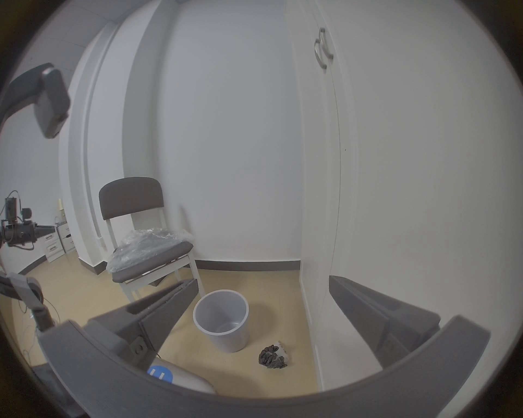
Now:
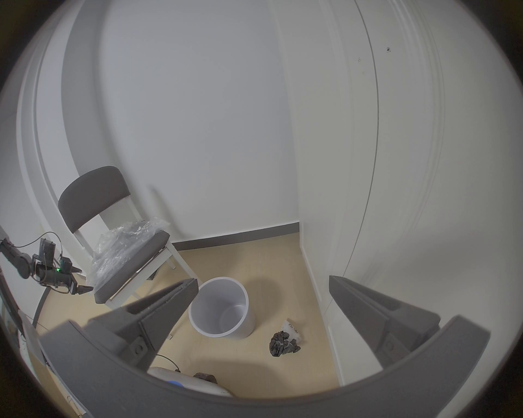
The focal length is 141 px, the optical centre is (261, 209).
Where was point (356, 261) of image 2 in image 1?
[332, 271]
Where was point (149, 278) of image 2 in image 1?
[154, 283]
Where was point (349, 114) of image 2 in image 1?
[329, 180]
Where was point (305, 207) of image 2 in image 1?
[305, 242]
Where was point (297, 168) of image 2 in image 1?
[303, 212]
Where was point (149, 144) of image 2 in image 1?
[189, 171]
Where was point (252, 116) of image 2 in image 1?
[274, 168]
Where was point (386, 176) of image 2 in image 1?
[341, 213]
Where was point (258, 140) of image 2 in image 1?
[276, 187]
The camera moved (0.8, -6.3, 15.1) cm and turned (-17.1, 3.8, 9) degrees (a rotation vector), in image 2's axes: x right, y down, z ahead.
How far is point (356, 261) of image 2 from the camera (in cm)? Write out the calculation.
Same point in image 1: (332, 271)
Lens distortion: too large to triangulate
Depth ≈ 20.8 cm
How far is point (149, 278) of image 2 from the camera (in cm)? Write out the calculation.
Same point in image 1: (154, 283)
Lens distortion: too large to triangulate
Depth ≈ 79.0 cm
